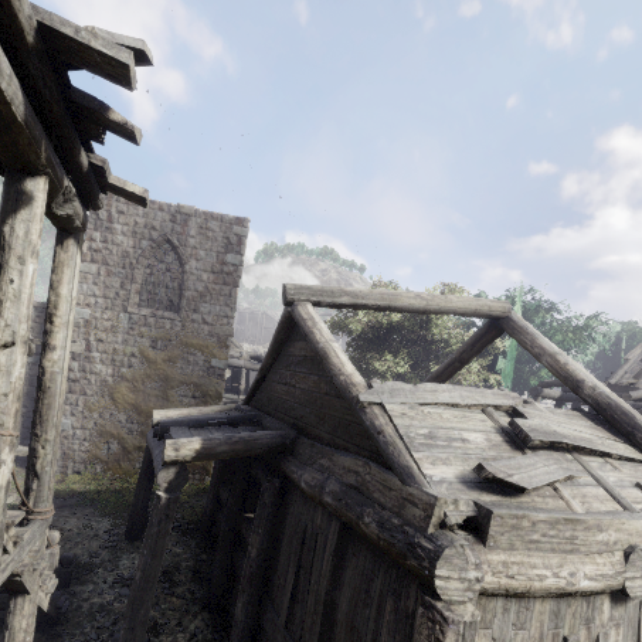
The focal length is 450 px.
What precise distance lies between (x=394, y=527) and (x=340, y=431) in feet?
6.79

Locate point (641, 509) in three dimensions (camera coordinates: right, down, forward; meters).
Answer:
(3.95, 2.36, 5.70)

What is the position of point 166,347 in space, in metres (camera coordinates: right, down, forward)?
(-6.03, 1.09, 17.21)

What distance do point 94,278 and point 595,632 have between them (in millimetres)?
17436

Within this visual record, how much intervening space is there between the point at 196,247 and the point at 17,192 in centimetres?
1302

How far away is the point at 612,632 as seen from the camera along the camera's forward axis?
5.06 meters

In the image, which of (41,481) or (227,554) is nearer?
(41,481)

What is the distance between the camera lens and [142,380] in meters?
16.8

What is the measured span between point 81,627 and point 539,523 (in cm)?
924

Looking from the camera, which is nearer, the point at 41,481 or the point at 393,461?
the point at 393,461

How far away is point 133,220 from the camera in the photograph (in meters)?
17.5

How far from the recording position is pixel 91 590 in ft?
31.7

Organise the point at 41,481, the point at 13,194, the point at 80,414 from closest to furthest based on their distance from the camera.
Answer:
the point at 13,194 → the point at 41,481 → the point at 80,414

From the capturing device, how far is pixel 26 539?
600 cm

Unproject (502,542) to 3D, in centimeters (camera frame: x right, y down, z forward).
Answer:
(184, 227, 459)

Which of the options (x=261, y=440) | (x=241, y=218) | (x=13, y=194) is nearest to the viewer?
(x=13, y=194)

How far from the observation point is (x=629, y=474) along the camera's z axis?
644 cm

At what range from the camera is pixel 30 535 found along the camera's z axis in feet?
20.3

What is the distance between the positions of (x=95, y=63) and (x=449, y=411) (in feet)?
19.0

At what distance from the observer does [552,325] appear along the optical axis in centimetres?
3347

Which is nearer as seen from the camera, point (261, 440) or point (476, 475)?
point (476, 475)

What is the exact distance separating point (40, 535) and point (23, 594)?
104 centimetres

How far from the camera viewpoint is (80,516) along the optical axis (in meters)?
12.3
